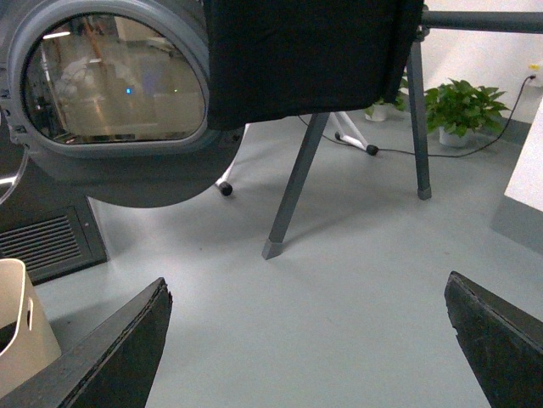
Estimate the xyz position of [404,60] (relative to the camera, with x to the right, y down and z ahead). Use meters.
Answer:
(0.306, -0.341, 0.776)

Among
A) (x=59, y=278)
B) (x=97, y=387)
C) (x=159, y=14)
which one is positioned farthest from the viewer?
(x=59, y=278)

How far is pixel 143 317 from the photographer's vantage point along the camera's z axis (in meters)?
0.08

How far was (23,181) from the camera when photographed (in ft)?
2.63

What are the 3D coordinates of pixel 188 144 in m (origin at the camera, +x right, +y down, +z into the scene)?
(-0.170, -0.131, 0.690)

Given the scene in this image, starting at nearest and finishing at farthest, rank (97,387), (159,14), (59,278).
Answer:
(97,387), (159,14), (59,278)

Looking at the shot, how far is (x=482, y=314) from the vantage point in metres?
0.08

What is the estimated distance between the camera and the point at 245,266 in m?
0.93

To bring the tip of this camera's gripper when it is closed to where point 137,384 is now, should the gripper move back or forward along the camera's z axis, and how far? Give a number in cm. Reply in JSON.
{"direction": "back", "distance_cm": 2.0}

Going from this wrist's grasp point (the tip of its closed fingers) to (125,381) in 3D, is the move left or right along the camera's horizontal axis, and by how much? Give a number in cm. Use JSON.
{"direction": "left", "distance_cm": 4.1}

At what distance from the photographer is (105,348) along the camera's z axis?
7.0 cm

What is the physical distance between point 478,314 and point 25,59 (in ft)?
2.46

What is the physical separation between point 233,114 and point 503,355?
23.79 inches

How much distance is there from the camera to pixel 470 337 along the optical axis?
8.8 cm

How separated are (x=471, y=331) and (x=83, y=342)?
9.3 centimetres

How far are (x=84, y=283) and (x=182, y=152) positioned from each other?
48.4 cm

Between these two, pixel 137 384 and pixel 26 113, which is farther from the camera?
pixel 26 113

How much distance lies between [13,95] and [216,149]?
375 mm

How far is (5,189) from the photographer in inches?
34.21

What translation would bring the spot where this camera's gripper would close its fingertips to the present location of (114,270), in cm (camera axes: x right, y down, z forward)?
(-44.3, 15.0, 83.1)

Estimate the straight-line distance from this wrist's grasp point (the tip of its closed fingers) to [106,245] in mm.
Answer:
1051

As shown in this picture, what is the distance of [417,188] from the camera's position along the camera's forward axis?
132.1 centimetres

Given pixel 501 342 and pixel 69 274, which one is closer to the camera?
pixel 501 342

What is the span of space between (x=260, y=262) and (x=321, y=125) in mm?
403

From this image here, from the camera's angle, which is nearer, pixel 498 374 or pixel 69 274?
pixel 498 374

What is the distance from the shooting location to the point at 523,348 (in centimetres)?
7.2

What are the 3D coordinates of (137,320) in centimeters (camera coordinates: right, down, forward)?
(-3.2, 2.7, 8.0)
